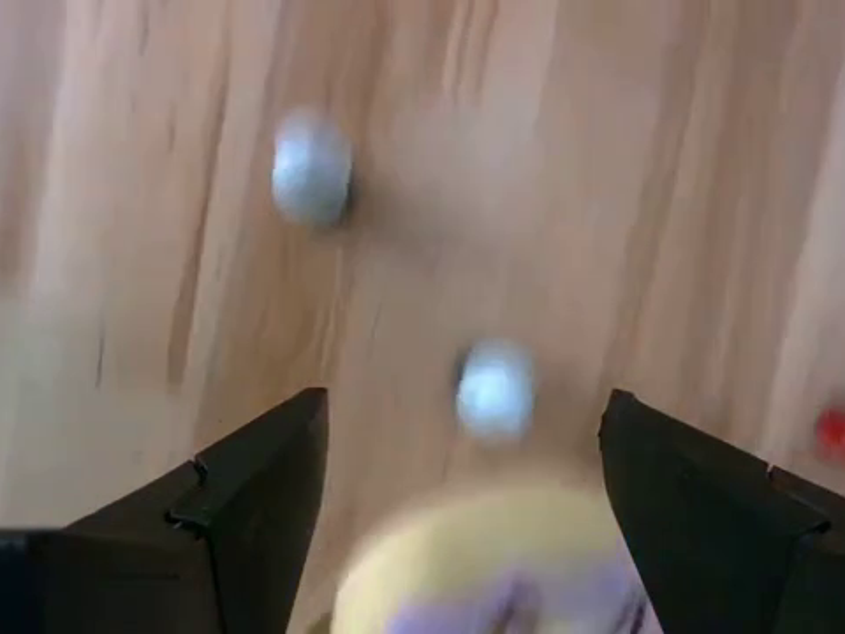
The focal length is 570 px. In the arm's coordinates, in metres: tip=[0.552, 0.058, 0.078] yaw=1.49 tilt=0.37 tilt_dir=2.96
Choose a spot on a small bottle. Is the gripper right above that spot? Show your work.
Small bottle: pixel (493, 388)
Where the gripper would land: (463, 406)
Offset right in the picture ≈ 0.007 m
Offset up in the picture ≈ 0.005 m
Picture right, in the arm's axes = (cos(yaw), sin(yaw)) = (cos(1.49), sin(1.49)) = (0.081, 0.997)
Picture up, in the arm's axes = (-sin(yaw), cos(yaw)) = (-0.997, 0.081)
Move = offset right × picture right + offset up × picture up = 0.007 × (0.081, 0.997) + 0.005 × (-0.997, 0.081) = (-0.004, 0.007) m
Target = tip + move = (0.552, 0.058) + (-0.004, 0.007) = (0.548, 0.065) m
Length of the move = √((-0.004)² + 0.007²) = 0.008 m
Lined up (within 0.02 m)? 0.008 < 0.02, so yes
